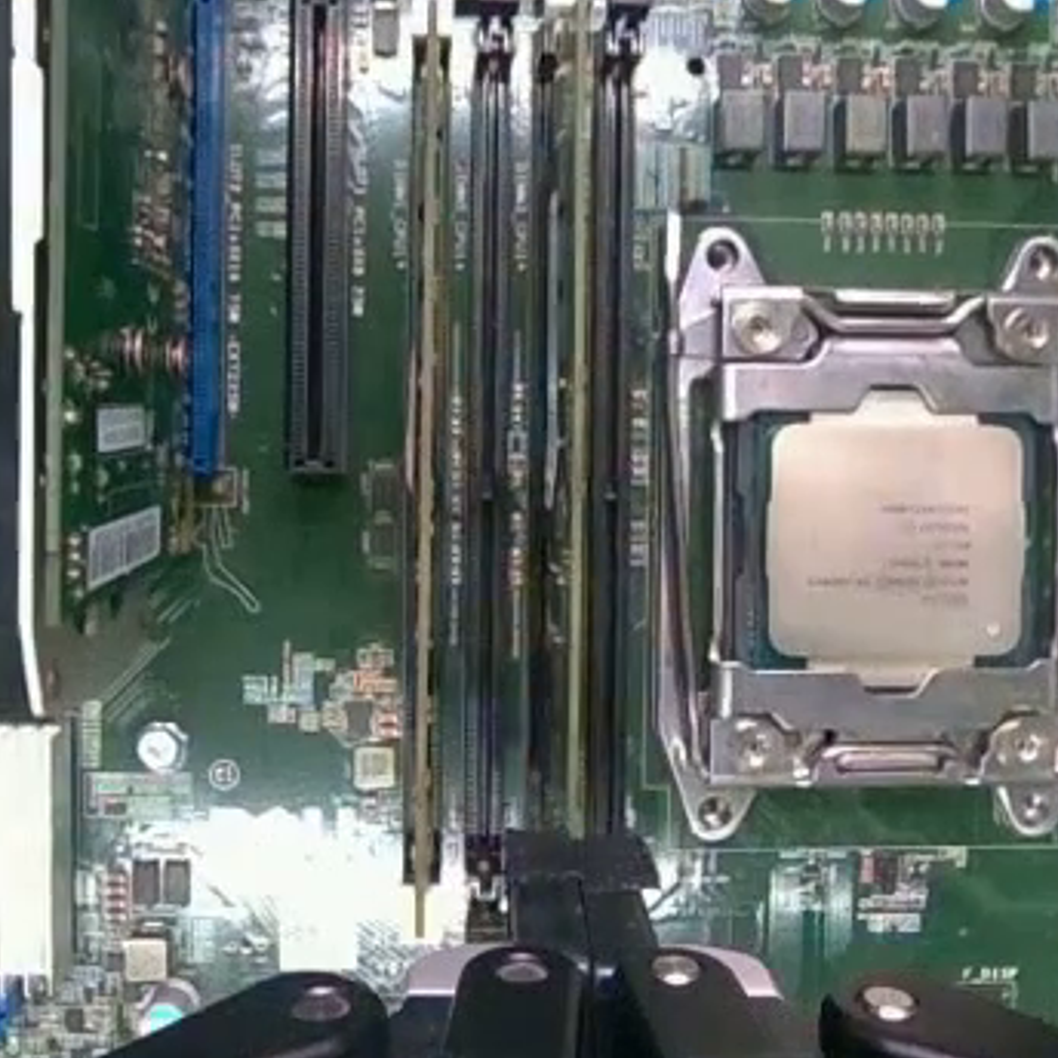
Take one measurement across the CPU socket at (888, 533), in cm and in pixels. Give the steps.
Physical size: about 8.3 cm
Opposite edges: (882, 783), (894, 292)
Size in the image = sqrt((894 - 882)^2 + (783 - 292)^2) = 491 px
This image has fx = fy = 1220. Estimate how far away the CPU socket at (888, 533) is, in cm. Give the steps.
Depth = focal length * physical size / size in the image = 1220 * 8.3 / 491 = 20.6 cm
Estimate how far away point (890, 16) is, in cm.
20.8
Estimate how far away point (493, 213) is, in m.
0.203
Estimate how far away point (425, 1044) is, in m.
0.104
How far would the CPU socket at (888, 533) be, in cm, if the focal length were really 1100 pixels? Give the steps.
Depth = focal length * physical size / size in the image = 1100 * 8.3 / 491 = 18.6 cm
